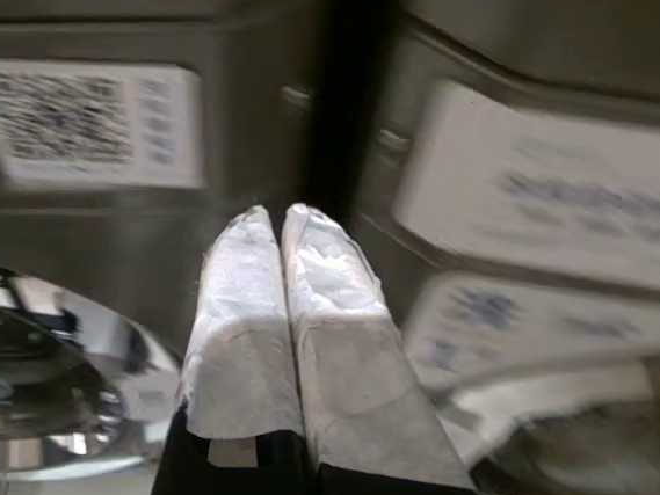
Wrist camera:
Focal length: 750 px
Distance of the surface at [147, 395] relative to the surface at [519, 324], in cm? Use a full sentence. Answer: The distance separating the surface at [519, 324] and the surface at [147, 395] is roughly 33.8 centimetres.
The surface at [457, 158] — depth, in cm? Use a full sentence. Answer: Relative to the camera, the surface at [457, 158] sits at a depth of 34.1 centimetres.
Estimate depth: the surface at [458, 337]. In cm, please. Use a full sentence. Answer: The picture puts the surface at [458, 337] at a depth of 47.6 centimetres.
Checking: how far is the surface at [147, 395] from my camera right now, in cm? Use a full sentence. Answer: The camera sees the surface at [147, 395] at a depth of 64.4 centimetres.
